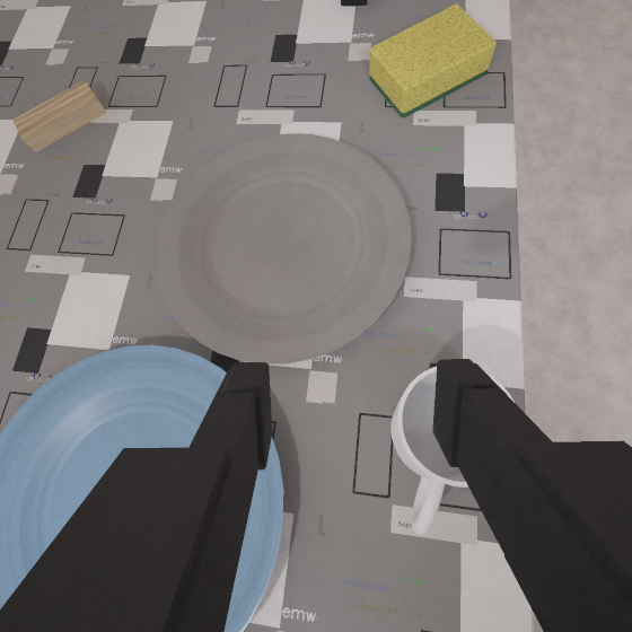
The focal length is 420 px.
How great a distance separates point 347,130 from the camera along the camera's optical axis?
1.500 feet

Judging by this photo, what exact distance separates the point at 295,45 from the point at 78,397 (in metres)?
0.461

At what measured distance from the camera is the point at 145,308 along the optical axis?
414mm

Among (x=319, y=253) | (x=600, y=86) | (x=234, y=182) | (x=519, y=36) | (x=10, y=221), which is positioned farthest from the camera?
(x=519, y=36)

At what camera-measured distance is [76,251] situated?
446mm

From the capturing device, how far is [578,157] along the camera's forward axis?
1455 millimetres

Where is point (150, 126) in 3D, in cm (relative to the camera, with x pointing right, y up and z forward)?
(-19.3, 22.1, 49.1)

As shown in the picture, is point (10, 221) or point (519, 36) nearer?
point (10, 221)

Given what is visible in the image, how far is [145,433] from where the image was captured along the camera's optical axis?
369 millimetres

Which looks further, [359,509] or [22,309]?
[22,309]

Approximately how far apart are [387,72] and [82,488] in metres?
0.487

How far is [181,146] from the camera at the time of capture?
0.477m

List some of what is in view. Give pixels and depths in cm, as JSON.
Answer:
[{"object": "plate", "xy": [283, 248], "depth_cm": 41.4}, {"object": "sponge", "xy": [430, 60], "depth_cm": 42.6}, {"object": "block", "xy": [59, 116], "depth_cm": 48.2}]

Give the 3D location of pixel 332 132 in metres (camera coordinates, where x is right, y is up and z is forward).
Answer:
(0.018, 0.200, 0.459)

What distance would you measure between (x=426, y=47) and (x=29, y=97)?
484mm

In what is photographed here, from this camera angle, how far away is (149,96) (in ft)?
1.664

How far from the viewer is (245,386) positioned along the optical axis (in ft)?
0.349

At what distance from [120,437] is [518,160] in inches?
61.43
